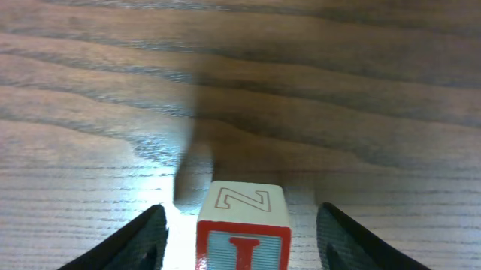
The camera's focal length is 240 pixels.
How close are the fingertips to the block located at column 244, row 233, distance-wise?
Roughly 22 millimetres.

